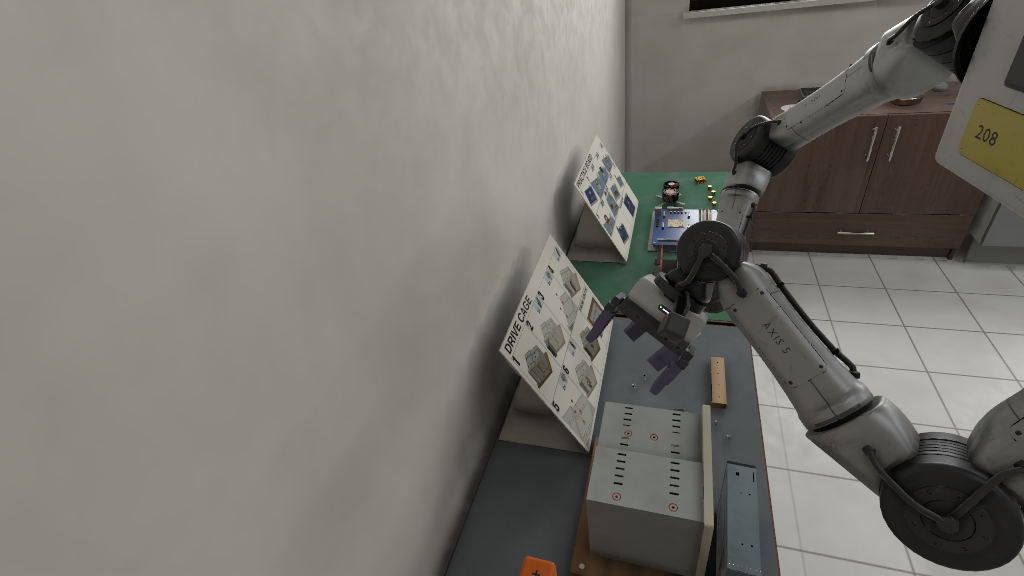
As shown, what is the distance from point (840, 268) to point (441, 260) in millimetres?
2725

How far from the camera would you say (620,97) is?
289.6 centimetres

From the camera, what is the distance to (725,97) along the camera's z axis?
2.95 metres

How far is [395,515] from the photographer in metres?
0.70

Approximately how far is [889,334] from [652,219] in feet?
4.72

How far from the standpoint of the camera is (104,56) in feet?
1.02

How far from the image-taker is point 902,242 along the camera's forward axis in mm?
2650

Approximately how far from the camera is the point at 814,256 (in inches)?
111.58

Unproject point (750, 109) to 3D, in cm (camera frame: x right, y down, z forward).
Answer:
(142.7, -106.8, 294.7)

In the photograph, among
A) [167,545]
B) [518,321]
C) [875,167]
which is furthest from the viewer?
[875,167]

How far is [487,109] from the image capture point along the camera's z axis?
0.93 meters

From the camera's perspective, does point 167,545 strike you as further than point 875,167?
No

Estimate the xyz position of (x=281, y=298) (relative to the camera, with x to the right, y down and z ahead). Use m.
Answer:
(-0.218, 0.010, 0.465)

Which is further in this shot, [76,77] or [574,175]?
[574,175]

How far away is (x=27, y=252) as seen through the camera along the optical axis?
28.0cm

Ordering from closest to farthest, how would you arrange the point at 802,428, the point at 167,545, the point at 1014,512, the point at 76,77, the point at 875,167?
the point at 76,77
the point at 167,545
the point at 1014,512
the point at 802,428
the point at 875,167

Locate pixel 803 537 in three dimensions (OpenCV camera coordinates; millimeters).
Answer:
(949, 812, 1604)

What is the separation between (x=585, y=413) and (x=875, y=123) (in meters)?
2.33

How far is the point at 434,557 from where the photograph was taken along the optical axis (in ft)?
2.73

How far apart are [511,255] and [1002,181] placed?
79.5cm

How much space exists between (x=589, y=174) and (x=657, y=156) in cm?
193.5

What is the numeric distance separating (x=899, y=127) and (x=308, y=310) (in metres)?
2.82

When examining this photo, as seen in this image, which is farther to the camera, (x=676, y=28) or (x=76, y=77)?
(x=676, y=28)
